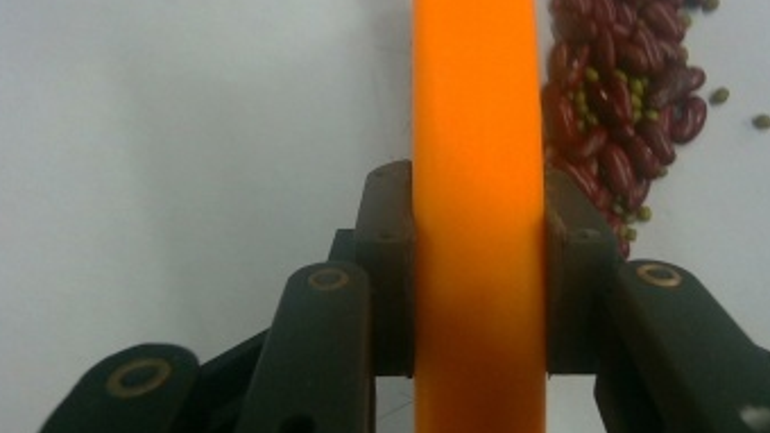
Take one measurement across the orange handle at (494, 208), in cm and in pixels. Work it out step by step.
True size: about 2.2 cm
Opposite edges: (413, 208), (542, 208)
Apparent size = 542 - 413 = 129 px
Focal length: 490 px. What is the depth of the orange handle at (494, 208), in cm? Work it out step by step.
Depth = focal length * true size / apparent size = 490 * 2.2 / 129 = 8.4 cm
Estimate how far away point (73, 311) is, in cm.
15.4
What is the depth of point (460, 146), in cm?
8.3
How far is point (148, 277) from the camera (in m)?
0.155
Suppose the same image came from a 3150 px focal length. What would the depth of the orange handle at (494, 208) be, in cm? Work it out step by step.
Depth = focal length * true size / apparent size = 3150 * 2.2 / 129 = 53.7 cm
